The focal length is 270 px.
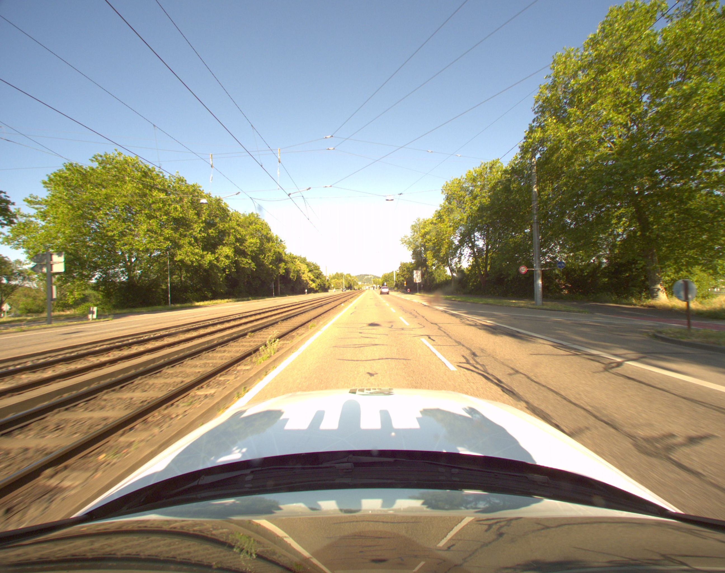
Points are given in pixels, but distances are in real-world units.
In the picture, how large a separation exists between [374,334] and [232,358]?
13.5ft

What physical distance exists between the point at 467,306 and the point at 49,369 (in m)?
21.7

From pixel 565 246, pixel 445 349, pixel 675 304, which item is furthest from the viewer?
pixel 565 246

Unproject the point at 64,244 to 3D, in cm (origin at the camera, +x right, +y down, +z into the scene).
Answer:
(-2911, -383, 2603)

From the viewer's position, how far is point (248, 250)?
48067mm

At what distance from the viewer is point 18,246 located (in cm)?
2790

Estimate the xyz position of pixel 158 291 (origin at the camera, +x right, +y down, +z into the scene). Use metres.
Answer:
(-28.84, 0.93, 37.38)

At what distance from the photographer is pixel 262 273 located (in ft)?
186

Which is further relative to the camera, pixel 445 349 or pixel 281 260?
pixel 281 260

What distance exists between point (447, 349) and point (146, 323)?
1739 centimetres

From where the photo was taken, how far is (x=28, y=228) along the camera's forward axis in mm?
28459

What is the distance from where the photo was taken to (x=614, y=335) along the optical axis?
7917mm

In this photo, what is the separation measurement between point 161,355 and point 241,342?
7.78 feet

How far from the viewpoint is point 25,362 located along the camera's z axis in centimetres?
645

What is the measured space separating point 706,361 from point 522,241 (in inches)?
916

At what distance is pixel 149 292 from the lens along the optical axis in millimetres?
35830

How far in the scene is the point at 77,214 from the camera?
24.8m

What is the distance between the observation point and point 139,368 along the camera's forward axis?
588 cm

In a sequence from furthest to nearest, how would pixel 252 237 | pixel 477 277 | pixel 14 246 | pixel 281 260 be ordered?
pixel 281 260 > pixel 252 237 > pixel 477 277 > pixel 14 246

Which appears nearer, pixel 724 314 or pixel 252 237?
pixel 724 314

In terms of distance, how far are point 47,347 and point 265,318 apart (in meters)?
8.14

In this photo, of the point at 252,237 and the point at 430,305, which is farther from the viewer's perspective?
the point at 252,237

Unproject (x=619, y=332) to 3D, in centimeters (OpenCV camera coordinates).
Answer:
(785, 145, 844)
